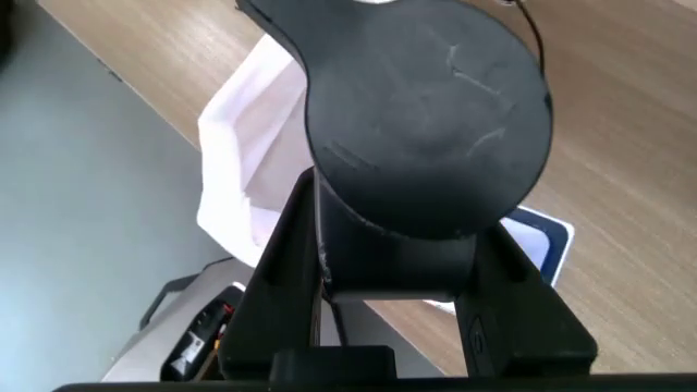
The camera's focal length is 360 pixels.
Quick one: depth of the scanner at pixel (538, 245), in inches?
13.1 in.

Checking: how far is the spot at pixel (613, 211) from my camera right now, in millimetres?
345 mm.

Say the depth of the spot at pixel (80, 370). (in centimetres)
103.9 cm.

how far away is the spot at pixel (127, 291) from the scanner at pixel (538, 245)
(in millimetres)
1150 mm.

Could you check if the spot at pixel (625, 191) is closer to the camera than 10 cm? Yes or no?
No.

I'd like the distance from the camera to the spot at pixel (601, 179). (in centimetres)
35.3 cm.

